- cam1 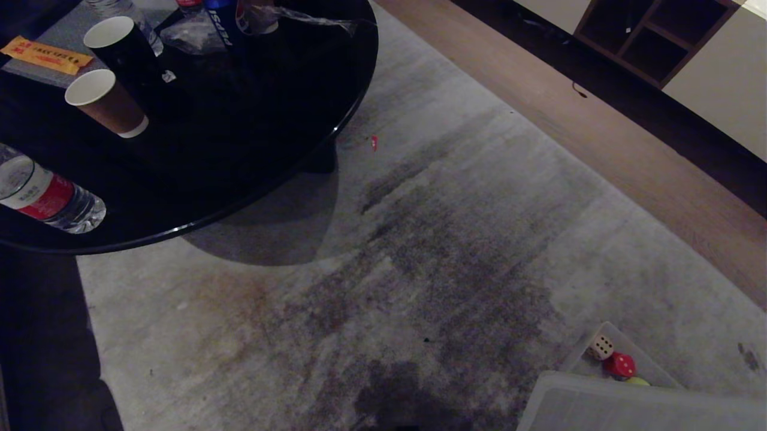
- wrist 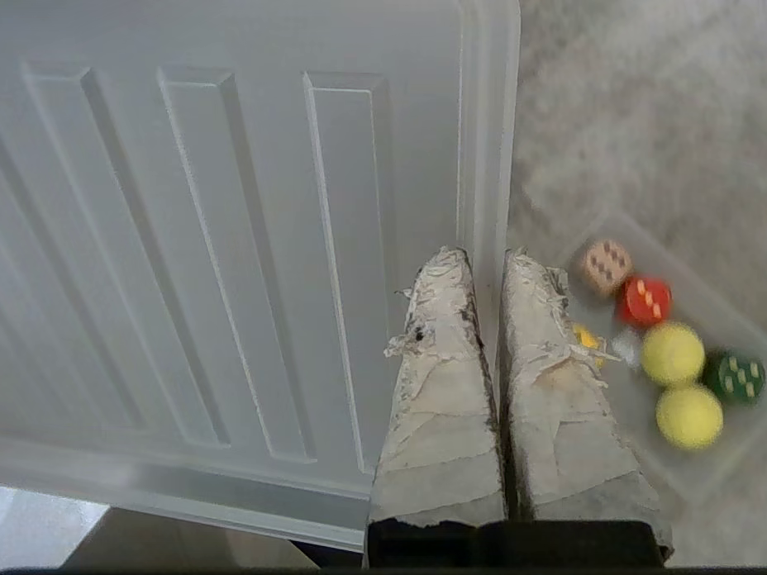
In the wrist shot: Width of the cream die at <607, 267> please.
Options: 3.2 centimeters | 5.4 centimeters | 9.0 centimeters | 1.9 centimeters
5.4 centimeters
